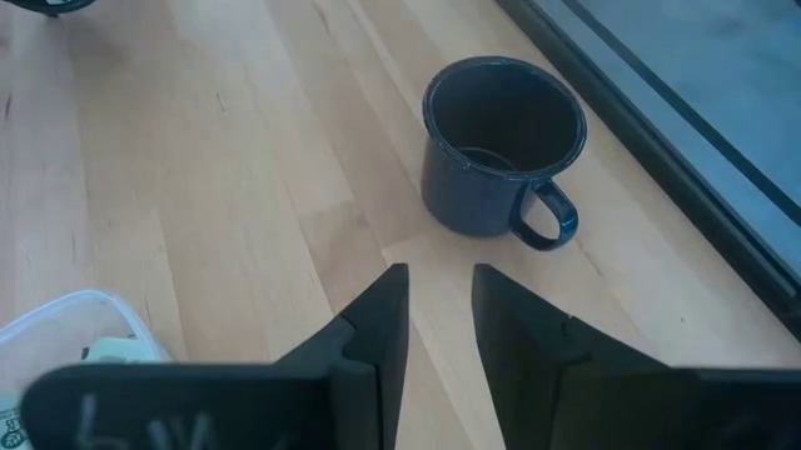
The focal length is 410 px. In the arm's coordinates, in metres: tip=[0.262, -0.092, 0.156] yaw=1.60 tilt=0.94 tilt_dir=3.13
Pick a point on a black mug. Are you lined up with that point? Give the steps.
Black mug: at (502, 143)
Where the gripper would land if lowered straight down: (405, 403)
Gap right in the picture ≈ 0.075 m
Gap up in the picture ≈ 0.187 m
Picture right, in the arm's axes = (cos(yaw), sin(yaw)) = (cos(1.60), sin(1.60)) = (-0.029, 1.000)
Picture up, in the arm's axes = (-sin(yaw), cos(yaw)) = (-1.000, -0.029)
Move = gap right · picture right + gap up · picture up = 0.075 · (-0.029, 1.000) + 0.187 · (-1.000, -0.029) = (-0.189, 0.070) m
Goal = tip + move = (0.262, -0.092) + (-0.189, 0.070) = (0.073, -0.022) m
Length of the move = √((-0.189)² + 0.070²) = 0.202 m
Lined up (within 0.02 m)? 0.202 ≥ 0.02, so no
